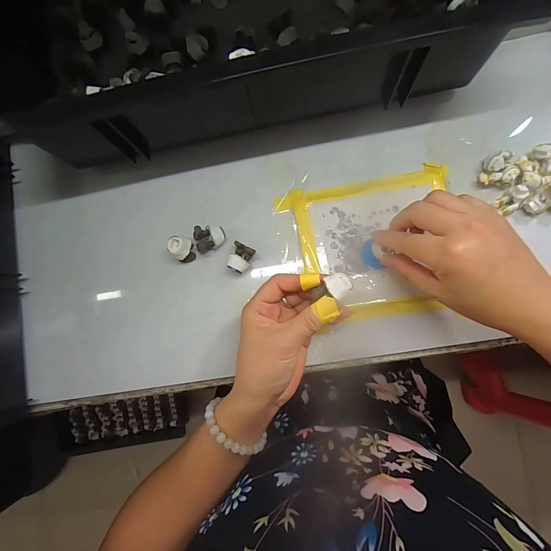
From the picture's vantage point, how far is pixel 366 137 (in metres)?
0.318

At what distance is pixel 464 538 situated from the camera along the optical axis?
183 millimetres

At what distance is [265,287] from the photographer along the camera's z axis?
0.259 metres

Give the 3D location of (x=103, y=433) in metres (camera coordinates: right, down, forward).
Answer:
(-0.609, 0.561, 1.077)

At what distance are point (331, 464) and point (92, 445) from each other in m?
1.169

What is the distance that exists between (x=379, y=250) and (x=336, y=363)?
117 mm

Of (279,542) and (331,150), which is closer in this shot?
(279,542)

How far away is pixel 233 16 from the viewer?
0.319 meters

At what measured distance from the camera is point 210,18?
32.0 centimetres

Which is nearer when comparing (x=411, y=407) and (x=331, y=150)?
(x=331, y=150)

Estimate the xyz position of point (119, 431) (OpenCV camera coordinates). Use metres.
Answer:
(-0.557, 0.557, 1.082)

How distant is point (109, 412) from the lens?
1.077m

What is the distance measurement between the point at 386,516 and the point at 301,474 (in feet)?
0.227

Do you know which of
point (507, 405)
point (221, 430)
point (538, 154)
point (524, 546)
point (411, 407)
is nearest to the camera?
point (524, 546)

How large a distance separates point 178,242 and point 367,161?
0.208 metres

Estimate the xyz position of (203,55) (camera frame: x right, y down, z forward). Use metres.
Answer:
(-0.072, -0.220, 0.304)

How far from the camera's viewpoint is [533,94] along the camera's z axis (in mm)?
306

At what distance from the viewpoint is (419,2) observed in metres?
0.289

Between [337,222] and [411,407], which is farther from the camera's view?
[411,407]

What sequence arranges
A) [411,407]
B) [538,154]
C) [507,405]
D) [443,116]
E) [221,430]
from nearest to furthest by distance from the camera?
[221,430] → [538,154] → [443,116] → [411,407] → [507,405]

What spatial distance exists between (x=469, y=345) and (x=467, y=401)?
0.931 meters

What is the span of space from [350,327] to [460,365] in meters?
0.937

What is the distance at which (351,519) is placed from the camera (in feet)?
0.668
